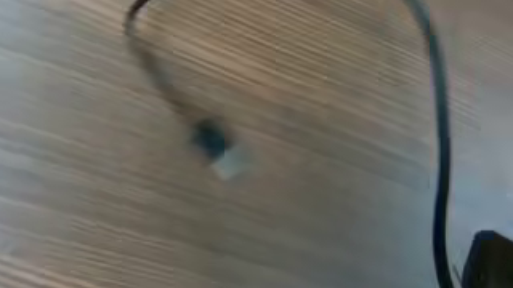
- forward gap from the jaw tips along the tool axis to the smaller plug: 14.3 cm
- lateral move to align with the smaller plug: left 0.6 cm
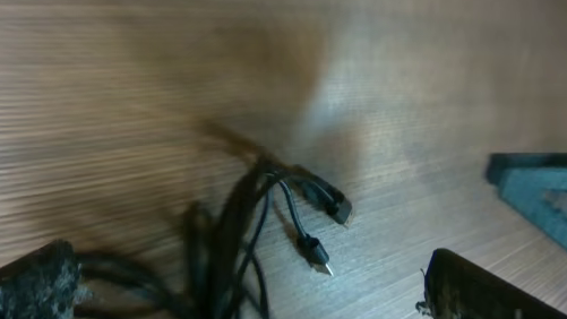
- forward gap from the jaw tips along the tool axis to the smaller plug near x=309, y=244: 9.9 cm
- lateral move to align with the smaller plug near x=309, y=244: right 3.3 cm
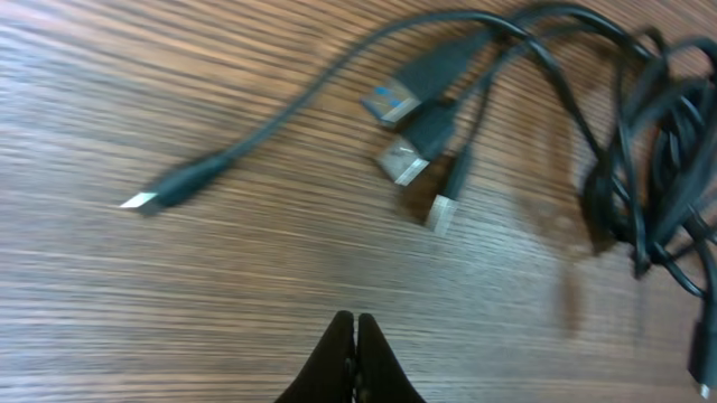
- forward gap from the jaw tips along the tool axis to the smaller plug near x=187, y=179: 2.1 cm
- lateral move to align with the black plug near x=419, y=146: right 2.1 cm
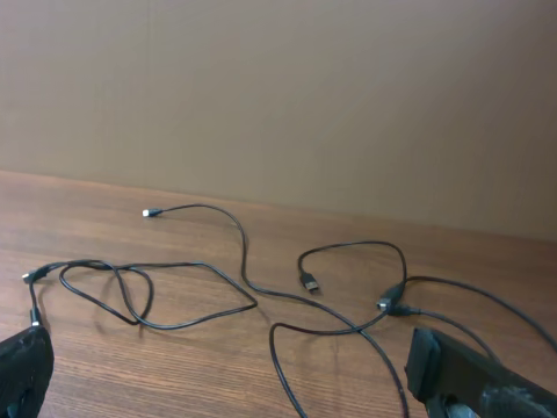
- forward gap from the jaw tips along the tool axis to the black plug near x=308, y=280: 29.5 cm
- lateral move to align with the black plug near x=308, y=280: right 8.1 cm
